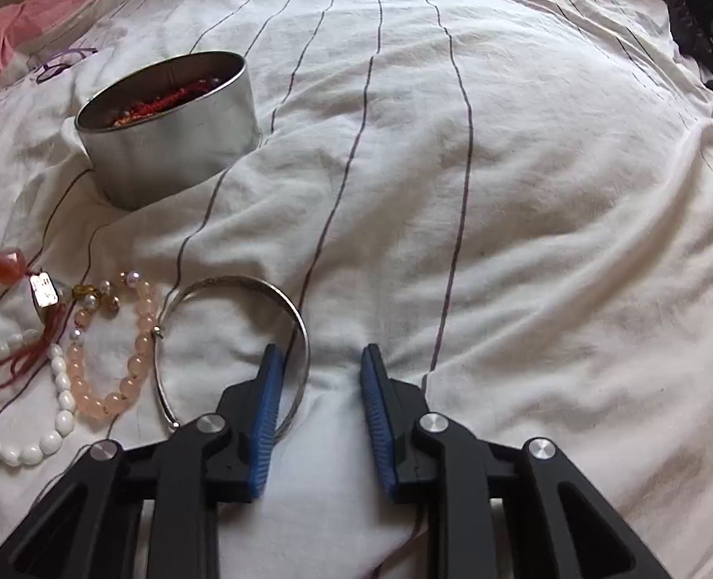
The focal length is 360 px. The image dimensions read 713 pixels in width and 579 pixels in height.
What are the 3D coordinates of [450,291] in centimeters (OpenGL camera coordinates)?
(3.5, -0.1, -13.1)

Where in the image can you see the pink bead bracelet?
[111,346]

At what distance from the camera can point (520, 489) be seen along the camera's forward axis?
0.224ft

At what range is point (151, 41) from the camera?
0.249 m

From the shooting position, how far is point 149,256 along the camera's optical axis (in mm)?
132

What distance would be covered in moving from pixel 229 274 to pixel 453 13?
1.088ft

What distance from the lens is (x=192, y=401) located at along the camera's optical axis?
0.106 meters

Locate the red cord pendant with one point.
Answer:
(9, 268)

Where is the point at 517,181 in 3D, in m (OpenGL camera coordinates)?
(0.070, 0.045, -0.138)

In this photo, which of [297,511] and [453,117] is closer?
[297,511]

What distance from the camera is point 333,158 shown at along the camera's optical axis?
5.79 inches

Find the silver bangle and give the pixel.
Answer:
(233, 352)

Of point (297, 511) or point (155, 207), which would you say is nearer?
point (297, 511)

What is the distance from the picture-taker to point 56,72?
28.0 cm

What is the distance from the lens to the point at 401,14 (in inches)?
10.05

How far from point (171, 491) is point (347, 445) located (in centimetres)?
5.4

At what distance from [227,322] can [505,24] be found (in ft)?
1.285

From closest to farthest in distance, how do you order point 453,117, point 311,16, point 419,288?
point 419,288 < point 453,117 < point 311,16

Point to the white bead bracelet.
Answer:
[24,433]

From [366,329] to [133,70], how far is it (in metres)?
0.285

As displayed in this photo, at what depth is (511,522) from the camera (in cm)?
6.7
